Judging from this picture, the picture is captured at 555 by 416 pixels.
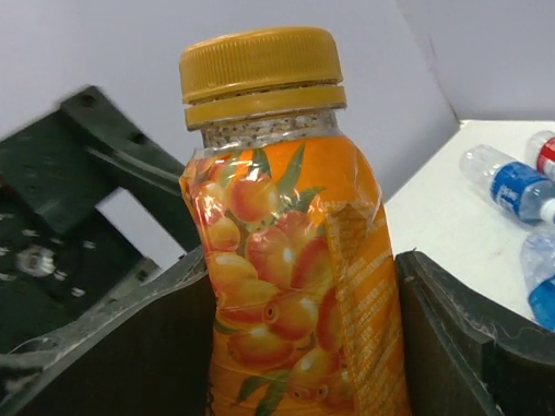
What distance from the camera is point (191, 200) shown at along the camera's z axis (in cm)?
11.0

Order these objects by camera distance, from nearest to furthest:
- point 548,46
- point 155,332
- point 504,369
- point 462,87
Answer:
point 504,369 < point 155,332 < point 548,46 < point 462,87

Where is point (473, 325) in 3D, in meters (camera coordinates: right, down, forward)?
(0.035, 0.021, 0.082)

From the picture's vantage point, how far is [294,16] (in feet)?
2.547

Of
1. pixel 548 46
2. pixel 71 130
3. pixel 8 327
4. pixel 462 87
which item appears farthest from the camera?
pixel 462 87

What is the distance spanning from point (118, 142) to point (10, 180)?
0.154 ft

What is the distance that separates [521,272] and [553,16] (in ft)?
1.217

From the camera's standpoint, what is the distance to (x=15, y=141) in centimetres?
22.0

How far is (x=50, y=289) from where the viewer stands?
21.9 cm

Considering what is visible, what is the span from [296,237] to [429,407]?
0.156 feet

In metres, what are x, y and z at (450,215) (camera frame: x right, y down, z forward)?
(0.268, 0.012, 0.710)

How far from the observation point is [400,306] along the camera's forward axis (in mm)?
116

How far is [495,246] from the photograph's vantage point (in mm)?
603

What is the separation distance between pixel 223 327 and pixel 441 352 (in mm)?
45

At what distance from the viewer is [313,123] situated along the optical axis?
106mm

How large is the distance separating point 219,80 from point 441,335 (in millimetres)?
70

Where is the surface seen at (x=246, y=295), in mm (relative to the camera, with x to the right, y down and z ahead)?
(-6, 18, 99)

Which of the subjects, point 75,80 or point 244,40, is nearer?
point 244,40

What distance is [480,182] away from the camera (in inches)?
26.51

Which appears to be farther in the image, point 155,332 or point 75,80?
point 75,80

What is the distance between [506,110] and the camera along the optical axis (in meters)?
0.819

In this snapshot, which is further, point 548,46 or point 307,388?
point 548,46
